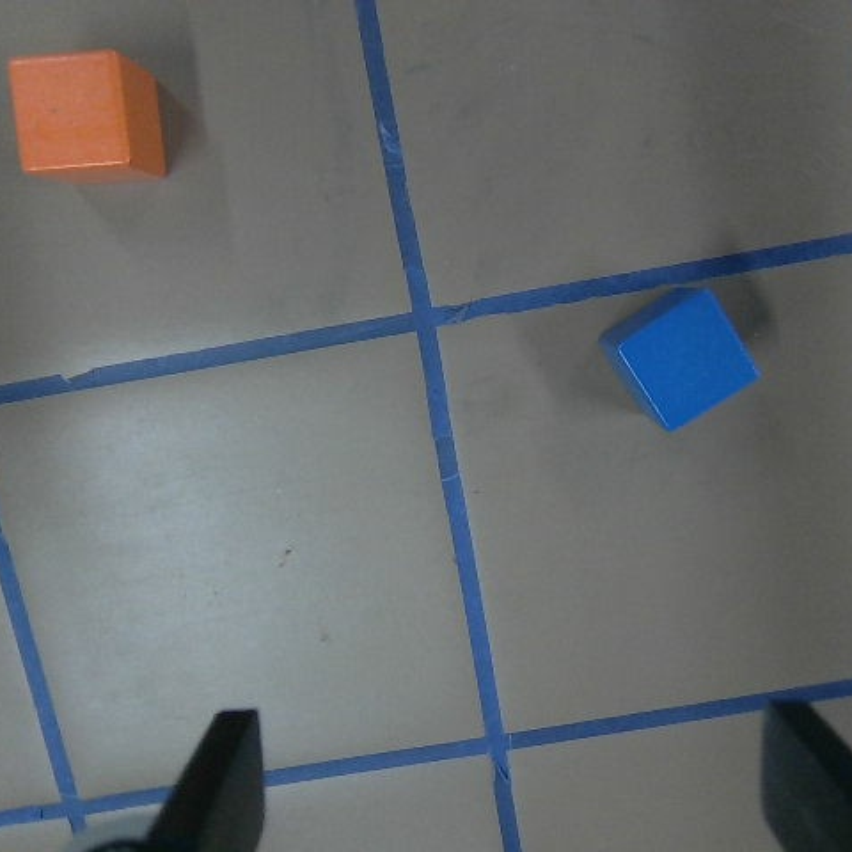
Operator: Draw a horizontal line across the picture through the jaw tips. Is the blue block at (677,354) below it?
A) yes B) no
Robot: B) no
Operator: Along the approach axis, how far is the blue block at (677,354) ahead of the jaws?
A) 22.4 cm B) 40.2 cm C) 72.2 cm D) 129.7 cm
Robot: A) 22.4 cm
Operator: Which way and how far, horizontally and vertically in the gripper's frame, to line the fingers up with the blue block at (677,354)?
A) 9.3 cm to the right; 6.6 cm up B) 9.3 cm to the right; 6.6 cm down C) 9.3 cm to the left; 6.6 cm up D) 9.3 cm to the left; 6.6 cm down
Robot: A) 9.3 cm to the right; 6.6 cm up
